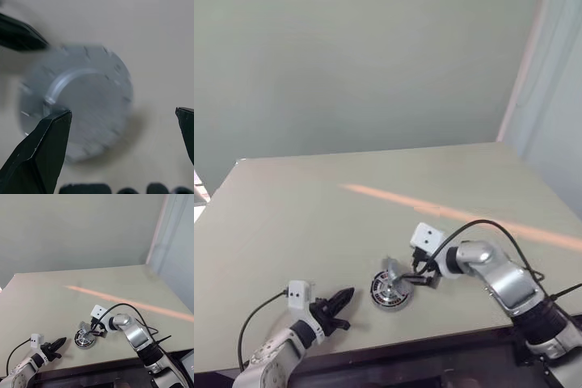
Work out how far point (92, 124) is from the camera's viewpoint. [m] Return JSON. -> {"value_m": 0.125}
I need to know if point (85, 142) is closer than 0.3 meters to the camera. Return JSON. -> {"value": true}
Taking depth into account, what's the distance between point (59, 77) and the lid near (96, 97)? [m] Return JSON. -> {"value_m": 0.030}
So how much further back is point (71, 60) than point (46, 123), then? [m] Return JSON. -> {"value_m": 0.044}
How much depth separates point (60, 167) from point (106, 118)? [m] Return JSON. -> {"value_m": 0.048}
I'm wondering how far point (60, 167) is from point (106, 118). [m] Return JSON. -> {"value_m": 0.057}
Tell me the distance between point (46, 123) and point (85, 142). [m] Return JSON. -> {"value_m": 0.059}
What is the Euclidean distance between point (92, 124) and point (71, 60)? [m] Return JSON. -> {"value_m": 0.051}
